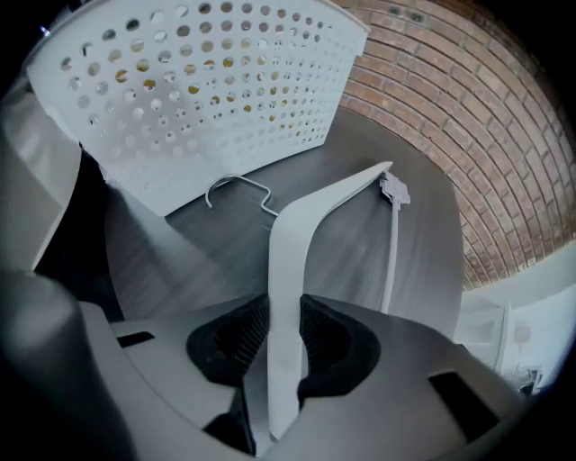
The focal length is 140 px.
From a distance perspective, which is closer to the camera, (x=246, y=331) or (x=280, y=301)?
(x=246, y=331)

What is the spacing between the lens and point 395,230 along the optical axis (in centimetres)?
16.6

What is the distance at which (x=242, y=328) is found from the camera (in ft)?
0.23

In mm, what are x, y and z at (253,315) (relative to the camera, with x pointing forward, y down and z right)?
(81, 59, -22)

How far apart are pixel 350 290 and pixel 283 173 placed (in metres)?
0.18

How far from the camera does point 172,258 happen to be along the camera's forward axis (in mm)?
125

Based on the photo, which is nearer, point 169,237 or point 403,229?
point 169,237

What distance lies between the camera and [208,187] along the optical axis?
0.524 feet

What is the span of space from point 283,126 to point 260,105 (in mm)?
47

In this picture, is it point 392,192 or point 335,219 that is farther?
point 392,192

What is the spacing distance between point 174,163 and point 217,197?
69 mm

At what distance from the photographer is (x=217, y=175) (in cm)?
15.4

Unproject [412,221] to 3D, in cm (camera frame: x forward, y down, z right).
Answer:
(17.9, -1.0, 21.3)

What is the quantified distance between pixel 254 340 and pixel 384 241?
0.606ft

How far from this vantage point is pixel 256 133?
141 millimetres

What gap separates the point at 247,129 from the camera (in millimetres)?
130

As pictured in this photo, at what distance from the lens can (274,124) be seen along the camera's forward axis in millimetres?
145
